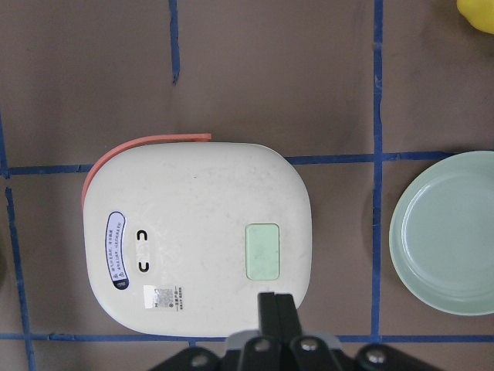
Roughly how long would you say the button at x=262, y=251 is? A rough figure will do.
About 4 cm
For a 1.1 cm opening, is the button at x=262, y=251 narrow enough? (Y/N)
N
